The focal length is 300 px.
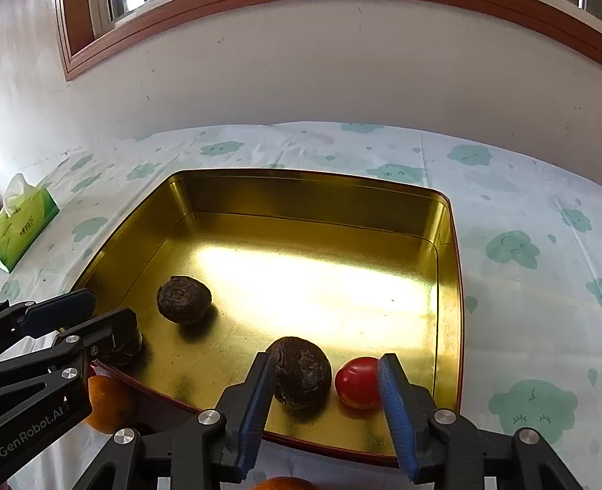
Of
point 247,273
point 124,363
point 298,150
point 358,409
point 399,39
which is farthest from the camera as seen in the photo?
point 399,39

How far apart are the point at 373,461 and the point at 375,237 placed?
173 mm

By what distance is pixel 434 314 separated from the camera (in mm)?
175

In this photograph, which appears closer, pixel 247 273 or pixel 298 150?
pixel 247 273

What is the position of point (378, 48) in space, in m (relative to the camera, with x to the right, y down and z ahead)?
(0.123, -0.346, 0.418)

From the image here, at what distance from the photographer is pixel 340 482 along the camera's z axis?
0.359 ft

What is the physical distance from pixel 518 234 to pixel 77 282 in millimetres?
371

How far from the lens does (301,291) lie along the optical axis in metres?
0.201

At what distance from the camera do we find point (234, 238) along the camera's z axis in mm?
247

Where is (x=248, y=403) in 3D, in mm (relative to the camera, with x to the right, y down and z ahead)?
(-17, 47, 79)

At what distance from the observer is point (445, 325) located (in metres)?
0.149

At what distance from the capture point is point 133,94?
0.598 metres

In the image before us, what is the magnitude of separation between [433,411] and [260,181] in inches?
8.22

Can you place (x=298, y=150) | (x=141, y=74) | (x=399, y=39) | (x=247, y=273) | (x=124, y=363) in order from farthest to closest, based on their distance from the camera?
1. (x=141, y=74)
2. (x=399, y=39)
3. (x=298, y=150)
4. (x=247, y=273)
5. (x=124, y=363)

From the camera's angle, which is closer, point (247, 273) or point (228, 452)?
point (228, 452)

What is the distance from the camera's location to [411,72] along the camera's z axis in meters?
0.429

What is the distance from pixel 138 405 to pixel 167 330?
0.058 m

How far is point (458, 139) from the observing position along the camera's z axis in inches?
14.26

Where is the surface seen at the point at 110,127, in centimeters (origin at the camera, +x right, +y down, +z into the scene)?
(-55.3, -35.7, 68.1)

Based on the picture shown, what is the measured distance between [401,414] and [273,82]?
22.94 inches

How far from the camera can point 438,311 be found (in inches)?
6.92

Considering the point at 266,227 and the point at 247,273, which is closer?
the point at 247,273

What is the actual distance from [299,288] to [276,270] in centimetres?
2.5
